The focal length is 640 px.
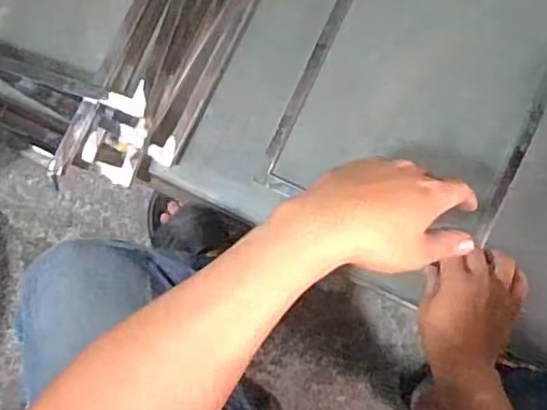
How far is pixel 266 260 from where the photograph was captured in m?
0.388

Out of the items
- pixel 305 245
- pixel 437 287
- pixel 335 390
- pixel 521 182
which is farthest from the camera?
pixel 335 390

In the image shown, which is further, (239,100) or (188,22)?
(239,100)

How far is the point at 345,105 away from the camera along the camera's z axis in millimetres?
718

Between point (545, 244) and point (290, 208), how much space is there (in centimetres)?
42.2

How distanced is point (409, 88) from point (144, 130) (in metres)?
0.295

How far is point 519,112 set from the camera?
2.356 feet

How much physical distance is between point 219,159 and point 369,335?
0.373m

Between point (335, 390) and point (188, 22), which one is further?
point (335, 390)

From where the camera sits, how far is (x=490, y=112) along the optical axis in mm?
721

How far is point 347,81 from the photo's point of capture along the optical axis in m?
0.717

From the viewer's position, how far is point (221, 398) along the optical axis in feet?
1.306

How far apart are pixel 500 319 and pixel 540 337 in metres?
0.125

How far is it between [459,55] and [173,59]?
31.4cm

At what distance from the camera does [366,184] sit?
419 mm

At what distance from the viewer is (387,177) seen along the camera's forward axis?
0.430 meters

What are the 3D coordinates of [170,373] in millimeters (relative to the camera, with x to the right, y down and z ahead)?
(-60, 99, 375)

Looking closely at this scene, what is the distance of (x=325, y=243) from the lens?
390 millimetres

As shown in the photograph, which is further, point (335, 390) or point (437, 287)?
point (335, 390)

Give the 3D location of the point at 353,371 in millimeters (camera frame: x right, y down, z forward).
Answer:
(114, 239, 932)

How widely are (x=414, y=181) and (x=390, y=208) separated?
35 millimetres

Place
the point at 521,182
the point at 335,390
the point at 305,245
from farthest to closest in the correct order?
the point at 335,390
the point at 521,182
the point at 305,245

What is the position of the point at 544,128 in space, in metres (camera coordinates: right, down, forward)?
(0.294, -0.083, 0.714)
